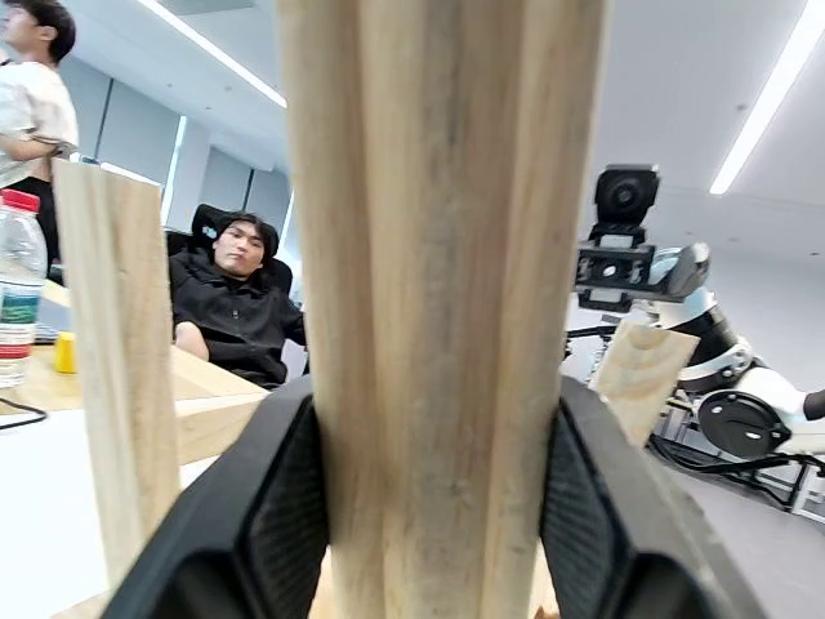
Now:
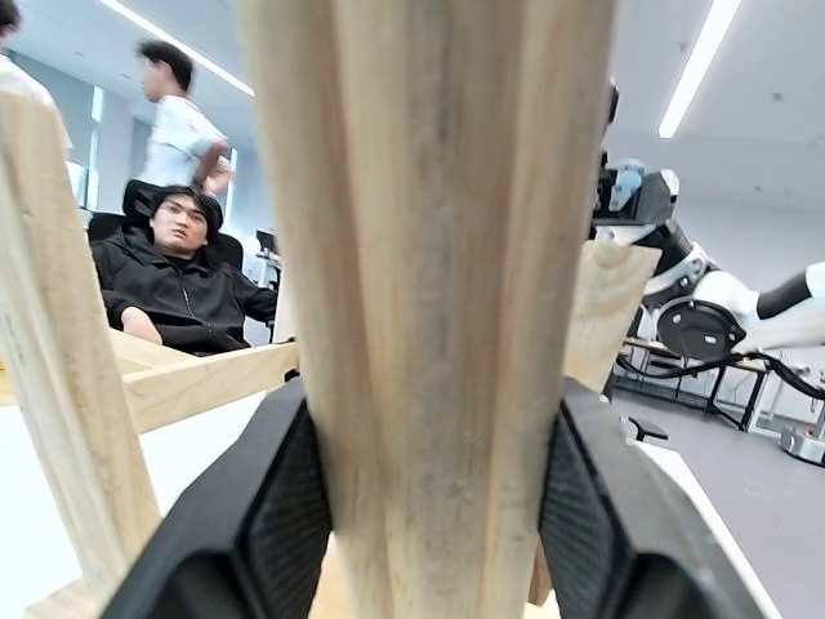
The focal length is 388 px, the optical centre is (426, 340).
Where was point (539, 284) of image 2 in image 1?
moved
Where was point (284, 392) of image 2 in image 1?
on the gripper
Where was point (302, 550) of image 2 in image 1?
on the gripper
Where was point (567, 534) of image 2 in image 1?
on the gripper
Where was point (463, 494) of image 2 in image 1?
moved
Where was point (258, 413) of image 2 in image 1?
on the gripper
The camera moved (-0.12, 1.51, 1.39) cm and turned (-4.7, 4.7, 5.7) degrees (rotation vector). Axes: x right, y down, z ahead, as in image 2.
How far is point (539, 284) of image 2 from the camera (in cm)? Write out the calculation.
In image 1: it moved, so can't triangulate
Depth by eye ≈ 6.0 cm
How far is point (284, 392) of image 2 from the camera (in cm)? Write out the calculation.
In image 1: it moves with the camera, so can't triangulate
Depth by eye ≈ 7.7 cm
